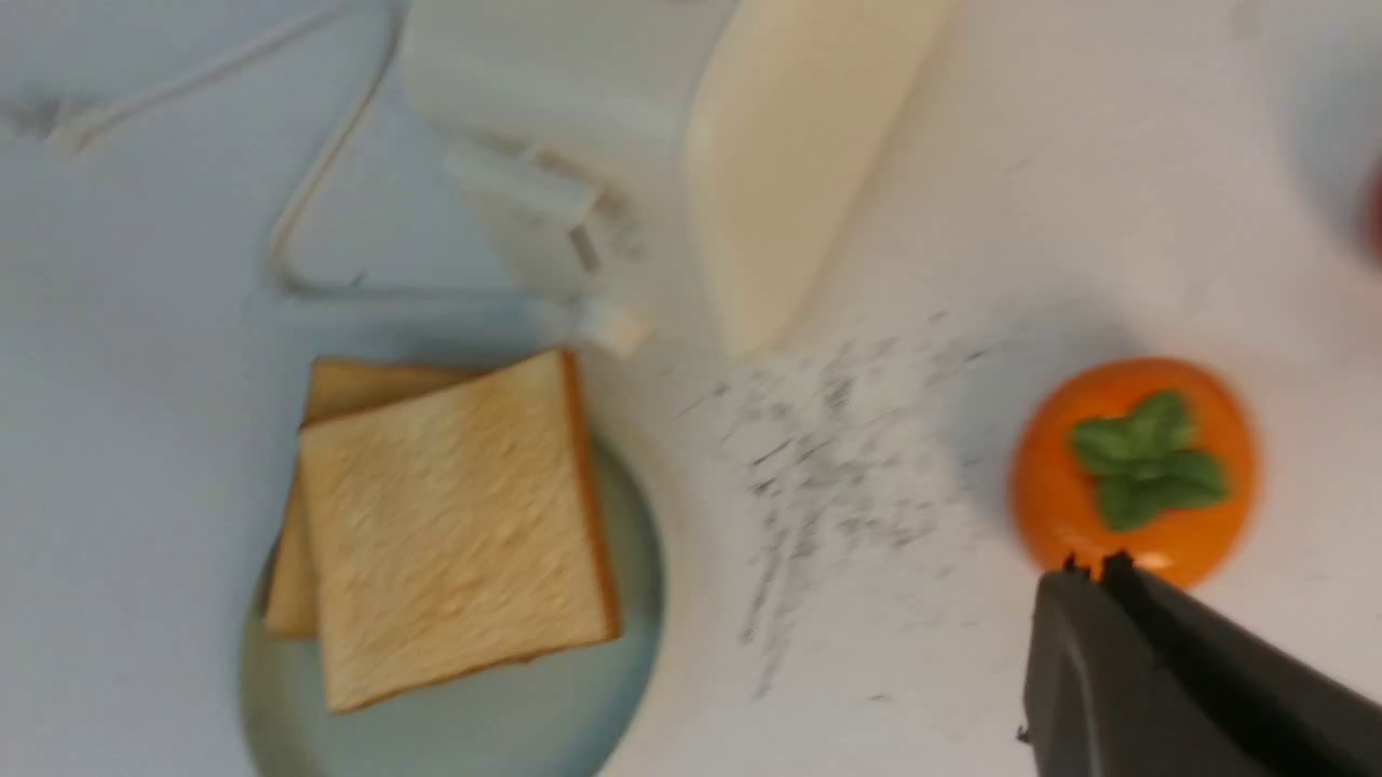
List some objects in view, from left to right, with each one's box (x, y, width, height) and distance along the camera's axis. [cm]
light green plate: [240, 446, 423, 331], 38.9 cm
bread slice: [263, 358, 210, 281], 38.9 cm
bread slice: [300, 352, 322, 361], 36.4 cm
white toaster: [402, 0, 548, 356], 27.4 cm

